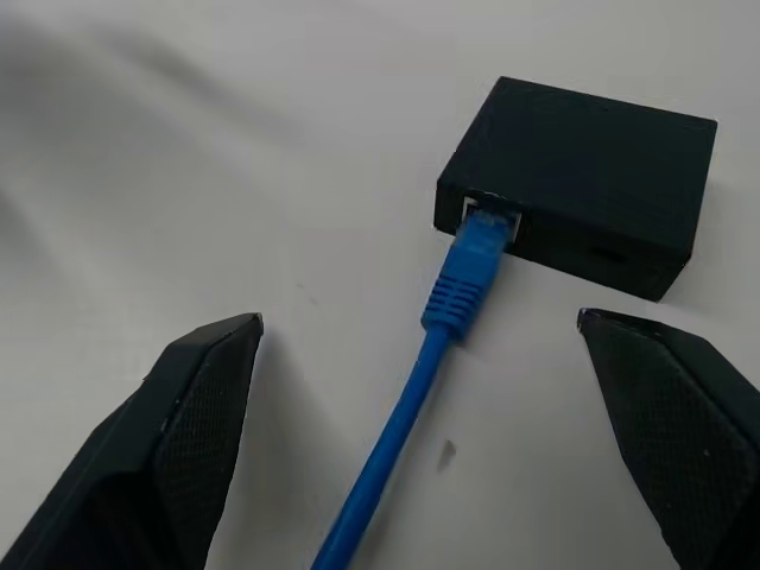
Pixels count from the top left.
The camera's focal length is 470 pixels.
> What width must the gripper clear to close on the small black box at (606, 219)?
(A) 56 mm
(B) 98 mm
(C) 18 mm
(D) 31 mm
A
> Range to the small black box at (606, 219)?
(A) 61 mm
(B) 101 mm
B
